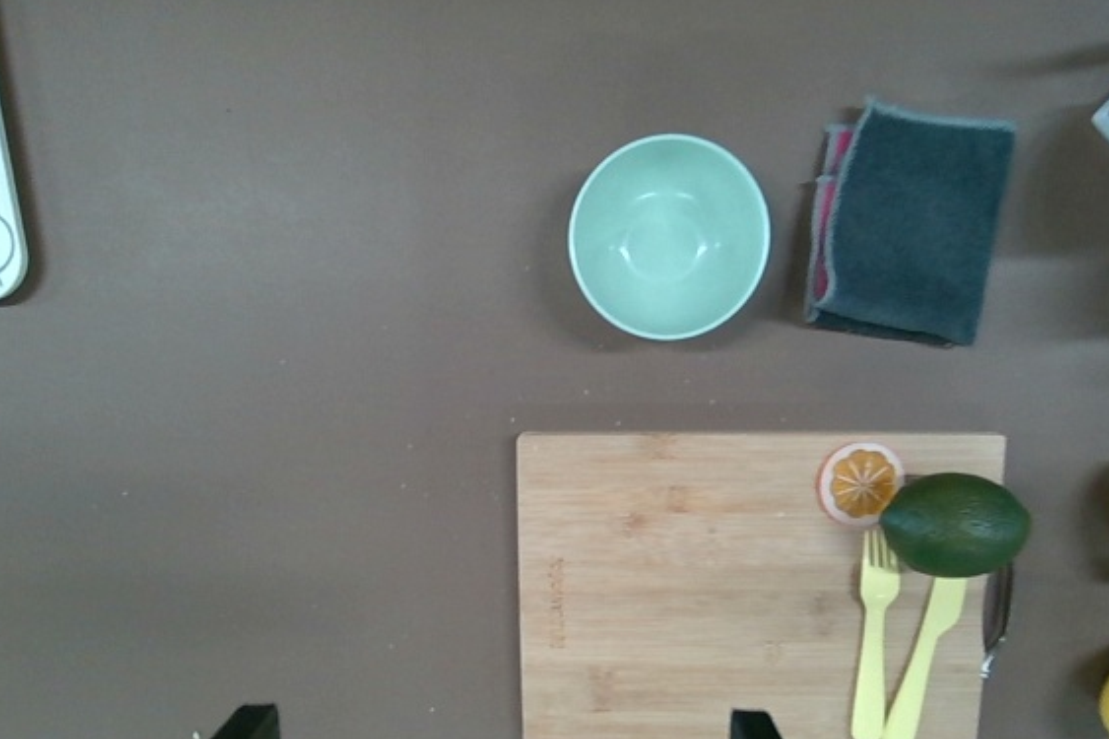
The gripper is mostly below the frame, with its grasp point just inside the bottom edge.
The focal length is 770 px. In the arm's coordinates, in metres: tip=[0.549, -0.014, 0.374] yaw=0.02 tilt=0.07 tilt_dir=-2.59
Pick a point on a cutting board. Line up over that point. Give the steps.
Cutting board: pixel (686, 570)
Going straight down, the gripper lands at: (572, 457)
Offset right in the picture: about 0.079 m
Offset up in the picture: about -0.081 m
Picture right, in the arm's axes = (cos(yaw), sin(yaw)) = (cos(0.02), sin(0.02)) = (1.000, 0.020)
Picture up, in the arm's axes = (-sin(yaw), cos(yaw)) = (-0.020, 1.000)
Move = offset right * picture right + offset up * picture up = 0.079 * (1.000, 0.020) + (-0.081) * (-0.020, 1.000) = (0.081, -0.079) m
New position = tip + move = (0.549, -0.014) + (0.081, -0.079) = (0.630, -0.093) m
Length of the move = sqrt(0.081^2 + (-0.079)^2) = 0.113 m
Lined up before the move (within 0.02 m)? 0.113 >= 0.02, so no
